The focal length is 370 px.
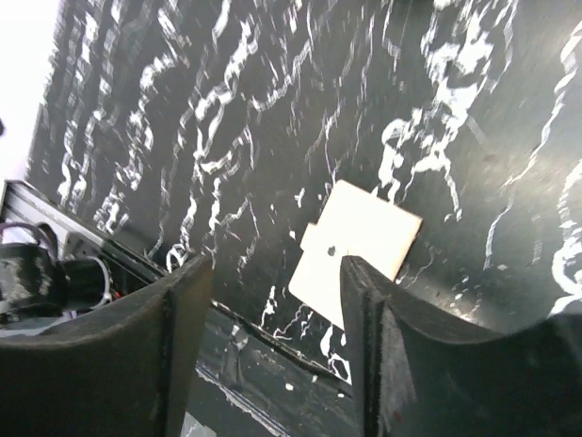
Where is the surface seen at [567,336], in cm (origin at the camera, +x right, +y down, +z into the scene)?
(2.6, 1.1, 3.5)

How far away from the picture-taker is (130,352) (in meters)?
0.070

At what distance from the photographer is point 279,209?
1.131 ft

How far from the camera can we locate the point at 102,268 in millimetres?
450

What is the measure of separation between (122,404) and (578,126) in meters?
0.284

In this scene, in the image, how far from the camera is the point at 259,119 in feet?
1.183

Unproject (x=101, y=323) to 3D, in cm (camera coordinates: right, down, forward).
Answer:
(-4.0, 2.2, 7.8)

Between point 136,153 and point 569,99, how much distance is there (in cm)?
43.1

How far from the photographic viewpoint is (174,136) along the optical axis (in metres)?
0.422

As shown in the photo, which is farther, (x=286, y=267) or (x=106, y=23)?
(x=106, y=23)

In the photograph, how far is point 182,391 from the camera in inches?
4.14

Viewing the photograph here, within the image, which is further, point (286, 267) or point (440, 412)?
point (286, 267)

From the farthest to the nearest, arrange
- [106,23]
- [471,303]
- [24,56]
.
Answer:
[24,56]
[106,23]
[471,303]

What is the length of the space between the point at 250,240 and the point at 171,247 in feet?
0.367

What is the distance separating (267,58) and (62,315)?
13.96 inches

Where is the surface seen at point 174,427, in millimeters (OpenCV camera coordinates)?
(-31, 56, 98)

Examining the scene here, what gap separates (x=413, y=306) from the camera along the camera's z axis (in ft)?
0.292

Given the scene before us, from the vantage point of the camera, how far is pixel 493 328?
25.1 cm

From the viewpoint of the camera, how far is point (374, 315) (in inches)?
3.68

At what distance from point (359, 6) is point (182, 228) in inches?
10.97

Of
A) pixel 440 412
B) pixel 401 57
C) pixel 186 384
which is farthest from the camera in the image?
pixel 401 57

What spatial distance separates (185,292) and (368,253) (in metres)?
0.195

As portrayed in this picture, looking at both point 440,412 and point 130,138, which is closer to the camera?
point 440,412
